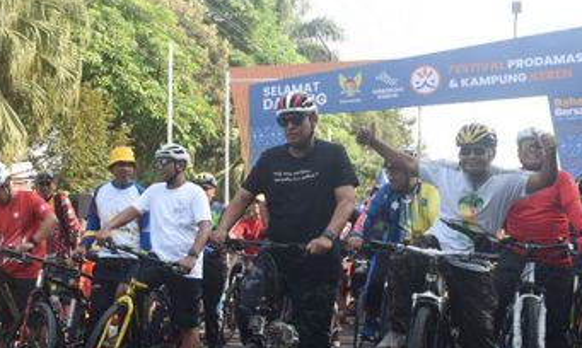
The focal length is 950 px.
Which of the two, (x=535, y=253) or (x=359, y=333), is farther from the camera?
(x=359, y=333)

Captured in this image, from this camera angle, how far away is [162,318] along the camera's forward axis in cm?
734

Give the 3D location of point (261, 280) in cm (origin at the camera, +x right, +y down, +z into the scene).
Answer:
(-16, 58, 517)

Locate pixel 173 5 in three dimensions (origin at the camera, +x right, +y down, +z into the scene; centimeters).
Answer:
(-458, -655, 3660)

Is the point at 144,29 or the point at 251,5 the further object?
the point at 251,5

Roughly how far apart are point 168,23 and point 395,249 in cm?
2838

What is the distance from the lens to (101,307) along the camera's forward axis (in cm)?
741

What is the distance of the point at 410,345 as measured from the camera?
5169 millimetres

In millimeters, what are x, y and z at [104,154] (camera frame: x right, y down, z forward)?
(-4077, -432, 20491)

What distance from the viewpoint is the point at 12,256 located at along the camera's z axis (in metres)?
6.67

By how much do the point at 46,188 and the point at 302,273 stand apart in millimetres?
5141

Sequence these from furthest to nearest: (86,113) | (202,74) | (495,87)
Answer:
(202,74)
(86,113)
(495,87)

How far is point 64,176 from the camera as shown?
19994 mm

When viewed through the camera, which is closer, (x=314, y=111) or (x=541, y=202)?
(x=314, y=111)

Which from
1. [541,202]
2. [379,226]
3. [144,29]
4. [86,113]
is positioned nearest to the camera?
[541,202]

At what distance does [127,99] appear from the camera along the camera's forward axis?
28.9m

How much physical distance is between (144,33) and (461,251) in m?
26.0

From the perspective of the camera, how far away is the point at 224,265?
9.24m

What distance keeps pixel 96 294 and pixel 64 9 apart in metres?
15.1

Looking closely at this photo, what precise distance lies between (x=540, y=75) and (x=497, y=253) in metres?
10.5

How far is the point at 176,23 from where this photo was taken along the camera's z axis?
3413 centimetres

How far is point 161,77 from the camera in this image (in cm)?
3089

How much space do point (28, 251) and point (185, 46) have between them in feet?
92.6
